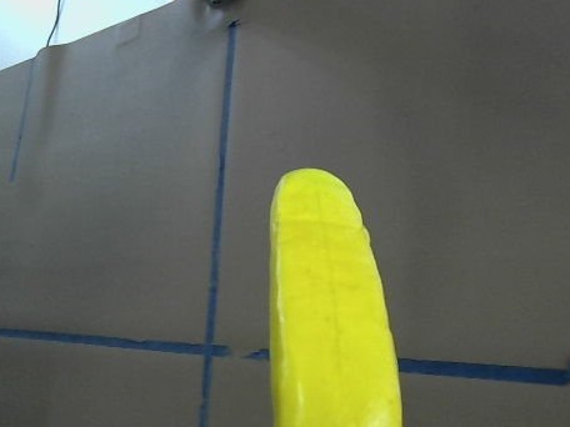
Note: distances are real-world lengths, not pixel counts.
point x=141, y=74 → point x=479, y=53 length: 0.408 meters
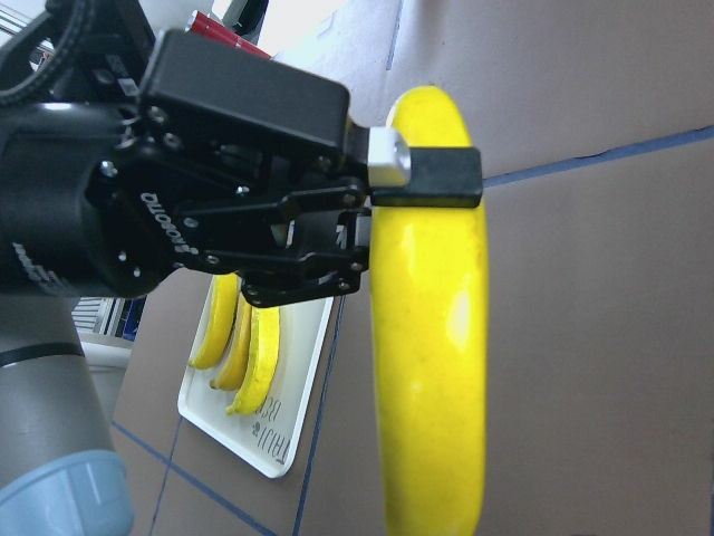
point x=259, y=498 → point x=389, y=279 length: 0.559 meters
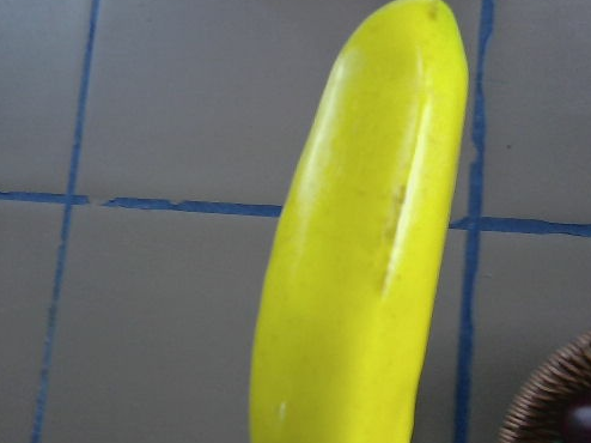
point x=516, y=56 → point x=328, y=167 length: 0.346 meters
